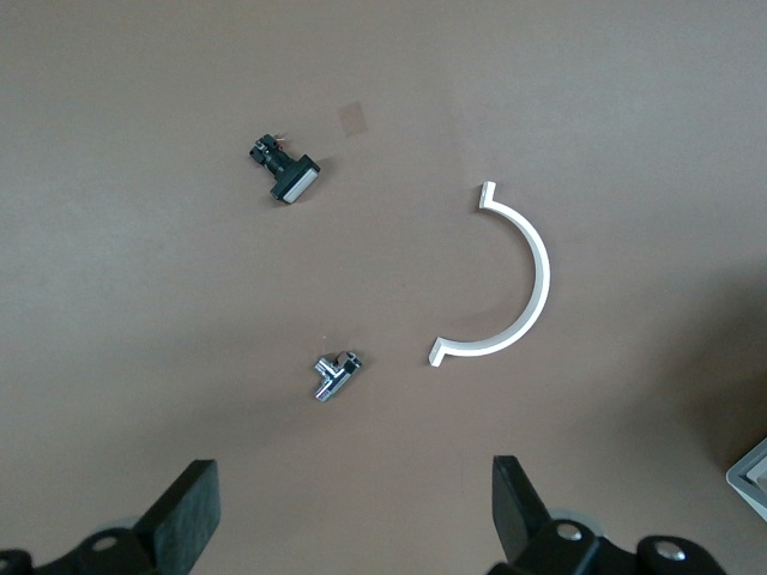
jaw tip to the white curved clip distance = 32.1 cm.
